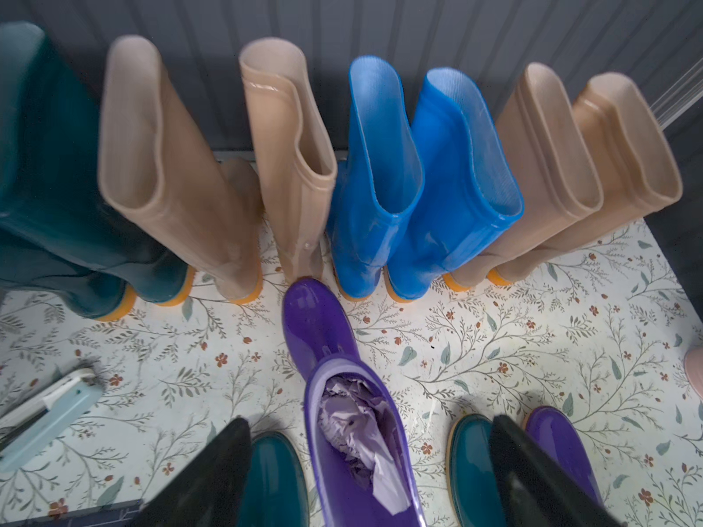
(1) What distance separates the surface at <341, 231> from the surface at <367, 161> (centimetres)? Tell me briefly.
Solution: 12.5 cm
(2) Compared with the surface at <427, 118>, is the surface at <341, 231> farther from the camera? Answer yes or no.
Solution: yes
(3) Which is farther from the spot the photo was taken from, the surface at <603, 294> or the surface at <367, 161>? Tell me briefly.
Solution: I'd go with the surface at <603, 294>.
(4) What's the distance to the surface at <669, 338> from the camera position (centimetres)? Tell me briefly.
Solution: 47.9 cm.
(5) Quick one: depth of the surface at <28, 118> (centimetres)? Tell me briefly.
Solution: About 22.4 cm from the camera.
